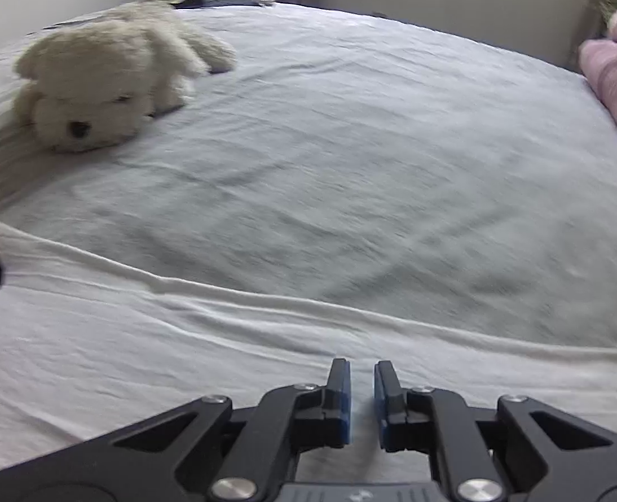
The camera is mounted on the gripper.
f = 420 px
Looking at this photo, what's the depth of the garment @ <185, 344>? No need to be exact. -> The depth is 18 cm.
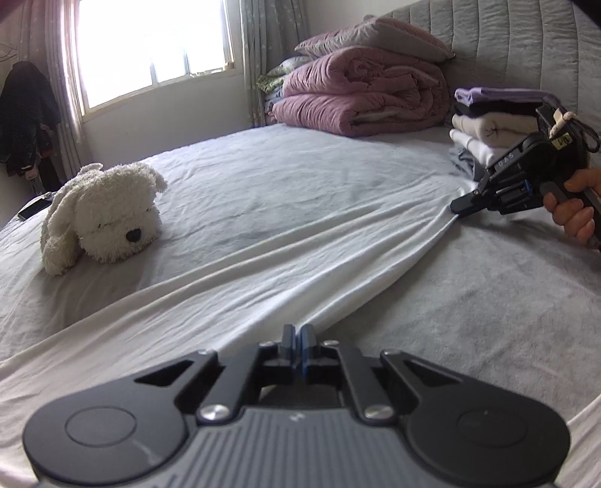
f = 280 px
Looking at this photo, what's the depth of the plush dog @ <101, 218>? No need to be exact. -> The depth is 27 cm.
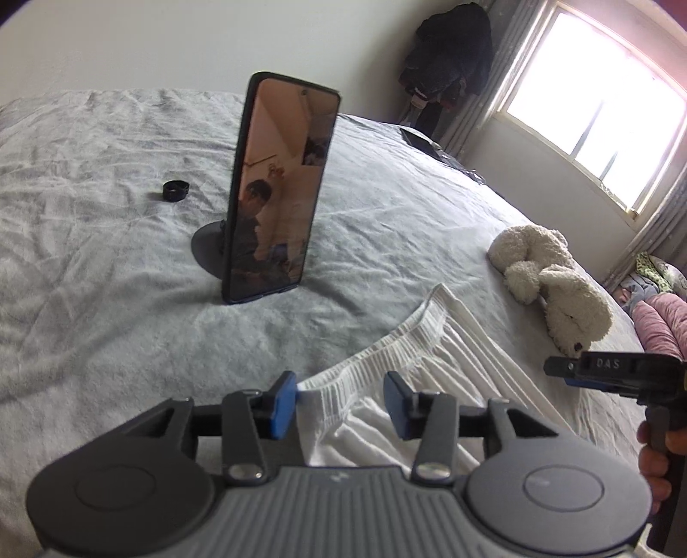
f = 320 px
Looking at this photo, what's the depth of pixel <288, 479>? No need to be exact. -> The depth is 6 cm.
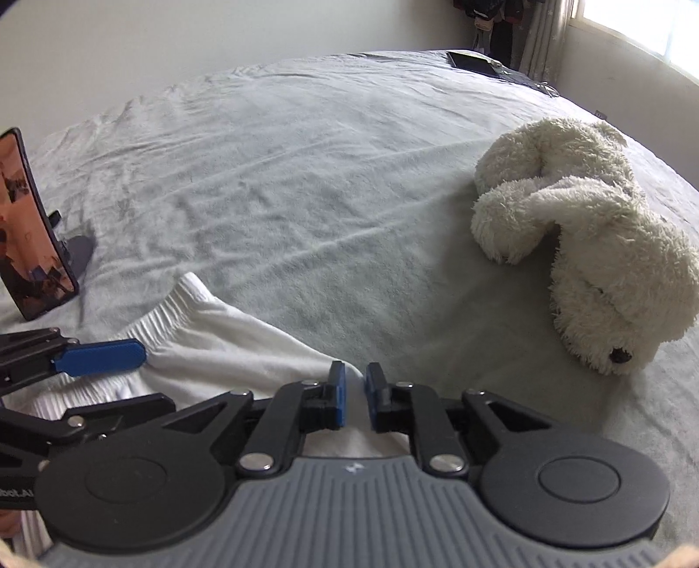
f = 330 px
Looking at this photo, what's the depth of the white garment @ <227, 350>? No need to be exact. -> The depth is 16 cm.
